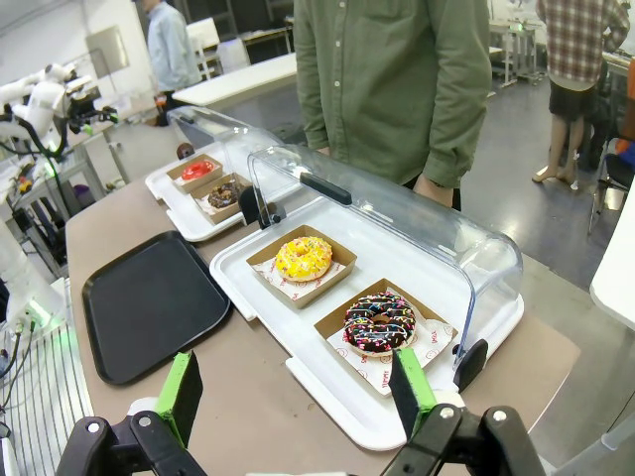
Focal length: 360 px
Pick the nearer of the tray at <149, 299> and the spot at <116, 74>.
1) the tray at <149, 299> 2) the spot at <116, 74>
1)
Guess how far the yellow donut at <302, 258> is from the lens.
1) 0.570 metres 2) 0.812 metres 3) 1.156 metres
1)
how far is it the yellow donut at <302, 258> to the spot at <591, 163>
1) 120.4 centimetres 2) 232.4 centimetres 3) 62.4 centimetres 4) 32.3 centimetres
2)
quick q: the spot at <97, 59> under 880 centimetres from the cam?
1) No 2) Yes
2)
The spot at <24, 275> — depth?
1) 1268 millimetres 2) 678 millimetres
2)
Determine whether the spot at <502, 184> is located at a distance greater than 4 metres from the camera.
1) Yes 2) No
2)
